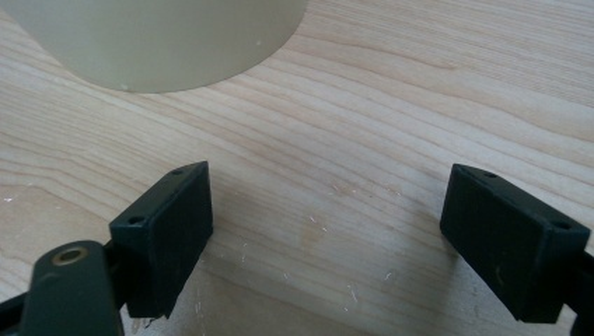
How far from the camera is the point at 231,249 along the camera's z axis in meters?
0.099

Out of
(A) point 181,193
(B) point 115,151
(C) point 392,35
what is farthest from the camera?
(C) point 392,35

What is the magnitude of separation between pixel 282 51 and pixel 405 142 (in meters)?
0.070

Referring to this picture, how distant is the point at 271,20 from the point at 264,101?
3.4cm

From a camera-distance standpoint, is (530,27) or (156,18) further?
(530,27)

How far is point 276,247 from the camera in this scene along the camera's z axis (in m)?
0.099

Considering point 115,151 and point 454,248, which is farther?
point 115,151

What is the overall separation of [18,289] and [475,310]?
137 millimetres

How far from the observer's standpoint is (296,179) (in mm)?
110

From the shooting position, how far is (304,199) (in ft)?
0.351

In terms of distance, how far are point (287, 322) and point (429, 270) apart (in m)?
0.047

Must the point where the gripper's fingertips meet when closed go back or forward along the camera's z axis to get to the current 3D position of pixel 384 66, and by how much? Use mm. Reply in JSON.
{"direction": "forward", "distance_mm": 25}

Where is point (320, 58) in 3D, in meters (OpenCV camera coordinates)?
(0.011, -0.050, 0.140)

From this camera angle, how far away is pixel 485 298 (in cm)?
9.1

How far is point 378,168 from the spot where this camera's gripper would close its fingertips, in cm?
2.2

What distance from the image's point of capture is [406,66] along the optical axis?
5.40 inches

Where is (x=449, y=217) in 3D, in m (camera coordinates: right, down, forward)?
(0.047, 0.016, 0.094)

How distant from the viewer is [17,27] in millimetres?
150

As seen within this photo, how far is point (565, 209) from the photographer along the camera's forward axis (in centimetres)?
10.5

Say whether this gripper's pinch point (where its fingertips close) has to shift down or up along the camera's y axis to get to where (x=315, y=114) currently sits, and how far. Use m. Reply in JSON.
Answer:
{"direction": "up", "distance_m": 0.028}

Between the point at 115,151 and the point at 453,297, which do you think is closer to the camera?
the point at 453,297

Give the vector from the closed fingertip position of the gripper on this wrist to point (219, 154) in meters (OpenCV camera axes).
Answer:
(-0.038, -0.011, 0.003)

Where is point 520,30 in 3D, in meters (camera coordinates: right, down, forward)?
(0.110, -0.068, 0.149)

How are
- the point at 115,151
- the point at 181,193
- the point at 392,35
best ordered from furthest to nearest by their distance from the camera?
the point at 392,35
the point at 115,151
the point at 181,193

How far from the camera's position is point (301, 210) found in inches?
4.13

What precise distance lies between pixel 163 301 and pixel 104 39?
0.302 feet
